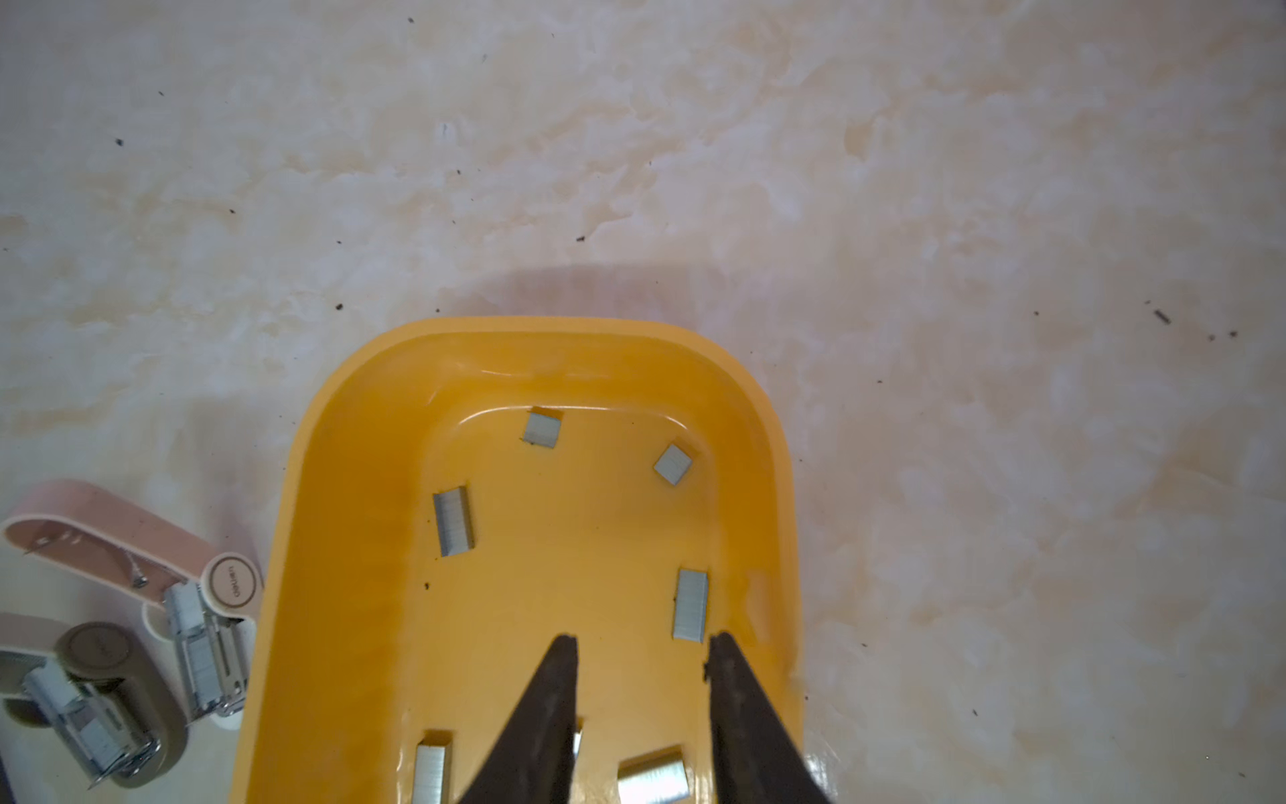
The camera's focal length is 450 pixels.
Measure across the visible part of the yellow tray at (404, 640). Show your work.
Actual span: about 16.5 cm
Edge pixels: (270, 562), (796, 557)
Apparent span = sqrt((796 - 270)^2 + (562 - 557)^2) = 526 px
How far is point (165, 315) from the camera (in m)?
0.233
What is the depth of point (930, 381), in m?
0.210
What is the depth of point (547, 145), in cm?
24.4
